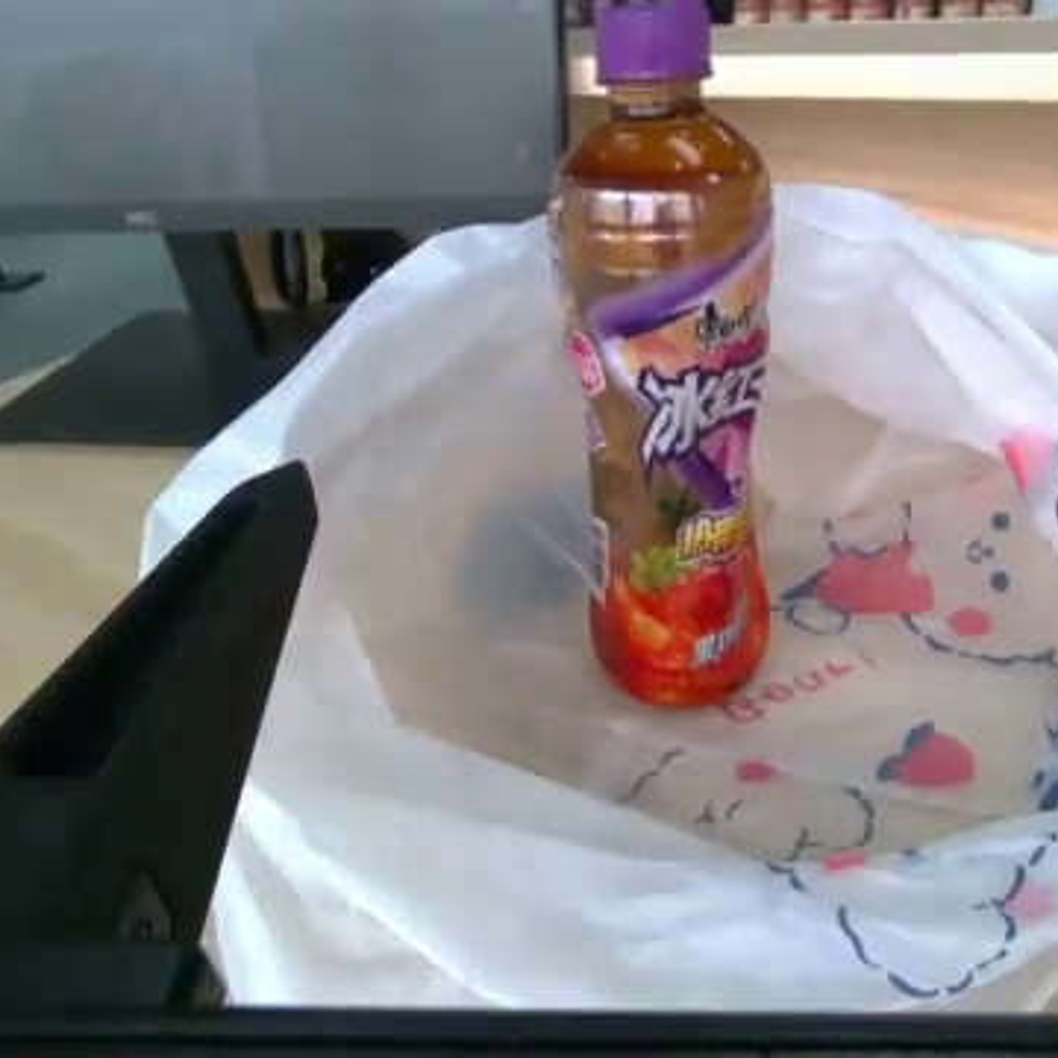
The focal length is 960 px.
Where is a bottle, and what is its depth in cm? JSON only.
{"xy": [665, 189], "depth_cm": 24.2}
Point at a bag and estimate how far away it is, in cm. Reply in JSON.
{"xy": [971, 803], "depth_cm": 29.2}
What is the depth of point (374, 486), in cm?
32.5
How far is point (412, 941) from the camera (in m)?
0.216
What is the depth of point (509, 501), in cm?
36.9
